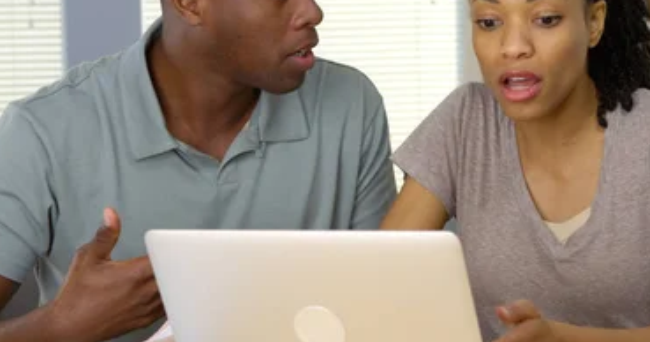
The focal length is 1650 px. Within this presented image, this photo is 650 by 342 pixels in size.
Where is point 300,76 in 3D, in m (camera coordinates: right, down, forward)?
(-0.03, -0.13, 2.26)

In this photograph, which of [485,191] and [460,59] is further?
[460,59]

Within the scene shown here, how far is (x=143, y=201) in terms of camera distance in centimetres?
227

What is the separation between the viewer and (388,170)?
8.04ft

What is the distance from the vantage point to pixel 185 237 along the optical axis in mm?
1657

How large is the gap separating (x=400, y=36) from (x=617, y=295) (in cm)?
374

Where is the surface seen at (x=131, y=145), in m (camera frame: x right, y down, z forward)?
(-0.27, -0.04, 2.28)

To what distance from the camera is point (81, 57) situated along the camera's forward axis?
5.53 meters

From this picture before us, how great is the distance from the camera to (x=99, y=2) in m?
5.49

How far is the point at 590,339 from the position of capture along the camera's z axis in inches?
69.8

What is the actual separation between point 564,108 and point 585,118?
0.03 metres

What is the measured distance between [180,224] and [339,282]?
0.74 m

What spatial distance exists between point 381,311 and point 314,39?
754 mm

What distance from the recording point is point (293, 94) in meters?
2.41

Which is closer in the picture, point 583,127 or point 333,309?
point 333,309

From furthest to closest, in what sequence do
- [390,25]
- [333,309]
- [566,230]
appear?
[390,25] → [566,230] → [333,309]

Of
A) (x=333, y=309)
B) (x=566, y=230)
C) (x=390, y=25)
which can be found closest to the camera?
(x=333, y=309)

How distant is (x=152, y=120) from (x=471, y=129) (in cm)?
44

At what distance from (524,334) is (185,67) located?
0.82 meters

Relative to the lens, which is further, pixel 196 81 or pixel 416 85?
pixel 416 85

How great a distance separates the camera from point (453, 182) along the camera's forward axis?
2275 mm

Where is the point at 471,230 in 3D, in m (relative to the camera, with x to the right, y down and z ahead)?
(0.20, 0.08, 2.23)

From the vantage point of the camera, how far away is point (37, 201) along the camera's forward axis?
2.22m
